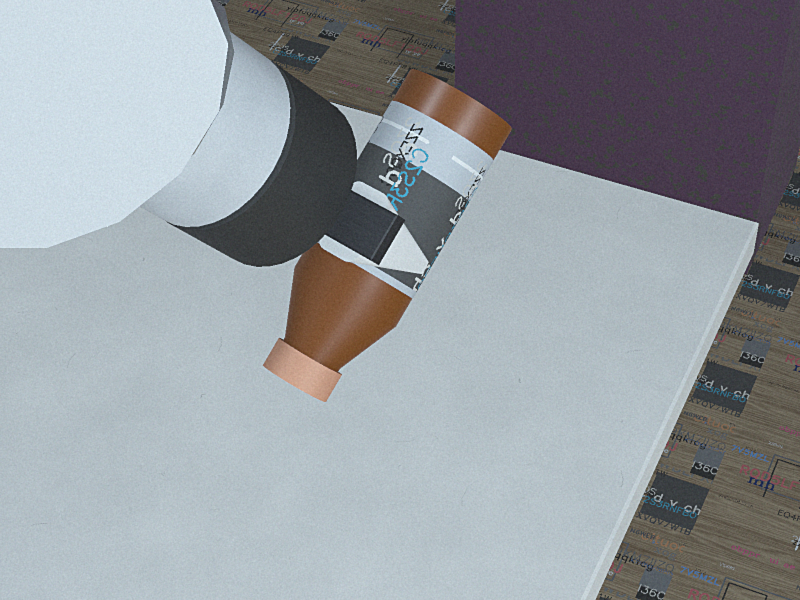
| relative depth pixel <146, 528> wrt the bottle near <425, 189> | 0.27 metres |
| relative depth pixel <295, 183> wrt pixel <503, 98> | -1.66 metres |
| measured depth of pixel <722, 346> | 2.23 metres |
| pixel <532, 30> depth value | 2.20 metres |
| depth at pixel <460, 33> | 2.25 metres |
